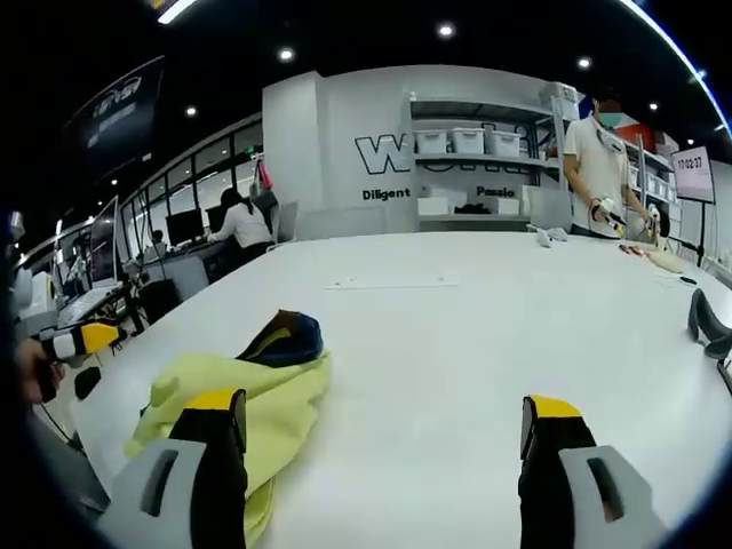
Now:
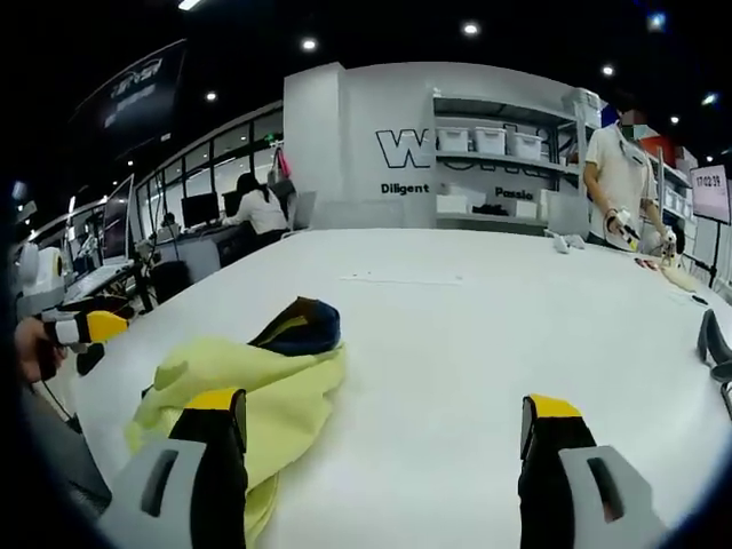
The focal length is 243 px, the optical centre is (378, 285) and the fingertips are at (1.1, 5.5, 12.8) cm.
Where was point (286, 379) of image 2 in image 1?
[274, 389]
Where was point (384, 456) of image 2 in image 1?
[371, 459]
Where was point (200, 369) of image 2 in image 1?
[192, 384]
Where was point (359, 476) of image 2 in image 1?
[347, 479]
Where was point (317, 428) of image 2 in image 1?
[303, 434]
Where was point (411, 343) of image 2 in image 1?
[393, 348]
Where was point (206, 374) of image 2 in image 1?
[198, 389]
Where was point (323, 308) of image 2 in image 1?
[303, 319]
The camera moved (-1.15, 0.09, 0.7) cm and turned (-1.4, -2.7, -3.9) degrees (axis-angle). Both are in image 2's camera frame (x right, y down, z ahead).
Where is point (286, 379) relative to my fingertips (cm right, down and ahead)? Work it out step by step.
Same point in image 1: (274, 389)
Lens distortion: too large to triangulate
Depth by eye ≈ 19.8 cm
Right of the camera ≈ -8.4 cm
Down from the camera ≈ 8.5 cm
Offset = (right, down, depth) − fingertips = (-8.4, 8.5, 19.8) − (1.1, 5.5, 12.8) = (-9.5, 3.0, 7.0) cm
Is that point where the fingertips would close? no
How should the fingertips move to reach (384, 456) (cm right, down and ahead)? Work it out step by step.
Same point in image 1: (371, 459)
Lens distortion: too large to triangulate
Depth by eye ≈ 16.1 cm
Right of the camera ≈ 0.5 cm
Down from the camera ≈ 13.9 cm
Offset = (right, down, depth) − fingertips = (0.5, 13.9, 16.1) − (1.1, 5.5, 12.8) = (-0.6, 8.4, 3.3) cm
Is that point where the fingertips would close? no
